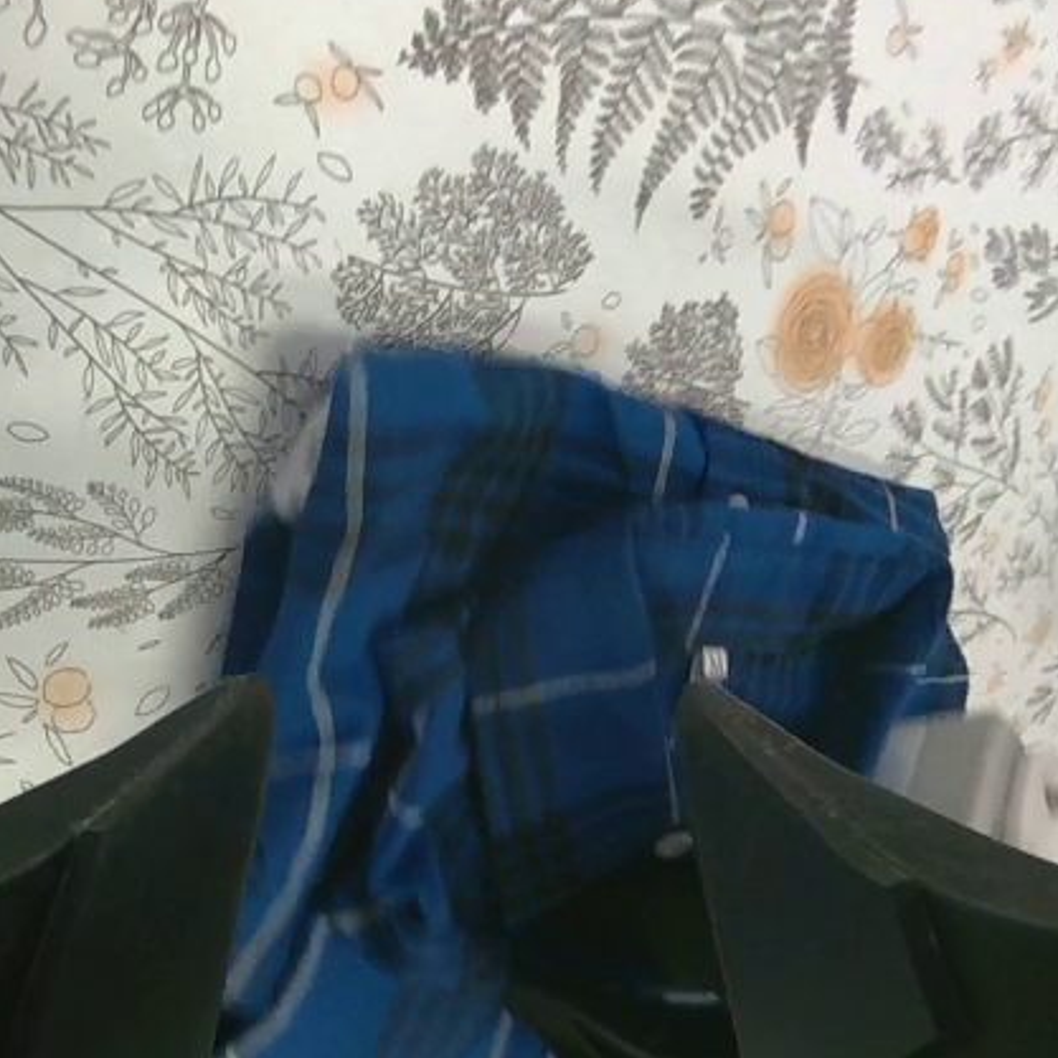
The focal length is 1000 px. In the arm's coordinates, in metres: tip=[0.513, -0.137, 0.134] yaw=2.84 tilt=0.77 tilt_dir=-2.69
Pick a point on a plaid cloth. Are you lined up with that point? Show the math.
Plaid cloth: pixel (496, 584)
Where the gripper would land if lowered vertically: (201, 512)
Gap right in the picture ~ 0.065 m
Gap up in the picture ~ -0.024 m
Picture right, in the arm's axes = (cos(yaw), sin(yaw)) = (cos(2.84), sin(2.84)) = (-0.955, 0.297)
Picture up, in the arm's axes = (-sin(yaw), cos(yaw)) = (-0.297, -0.955)
Move = gap right * picture right + gap up * picture up = 0.065 * (-0.955, 0.297) + (-0.024) * (-0.297, -0.955) = (-0.055, 0.042) m
Target = tip + move = (0.513, -0.137) + (-0.055, 0.042) = (0.458, -0.095) m
Length of the move = sqrt((-0.055)**2 + 0.042**2) = 0.069 m
Lined up (within 0.02 m)? 0.069 >= 0.02, so no
